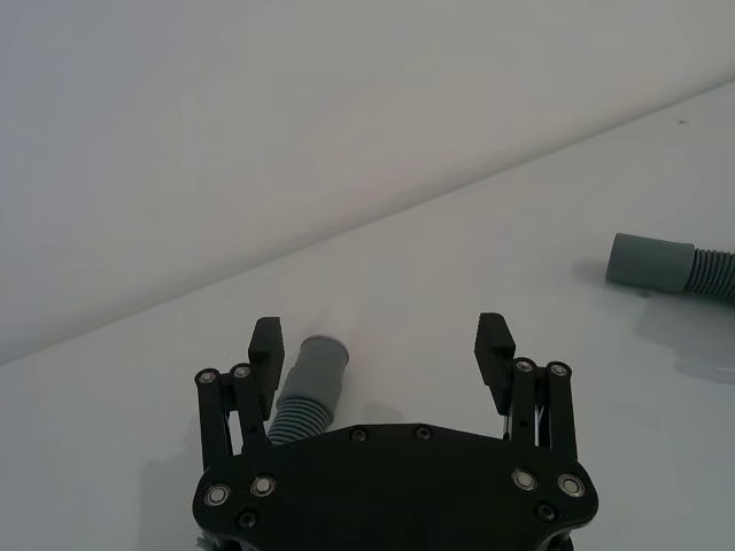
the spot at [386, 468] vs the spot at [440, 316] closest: the spot at [386, 468]
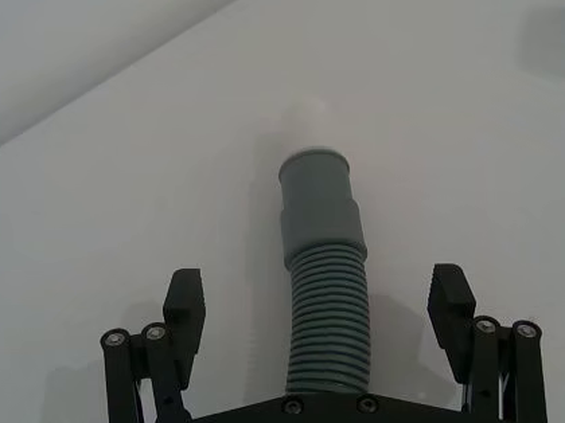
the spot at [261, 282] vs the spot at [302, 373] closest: the spot at [302, 373]
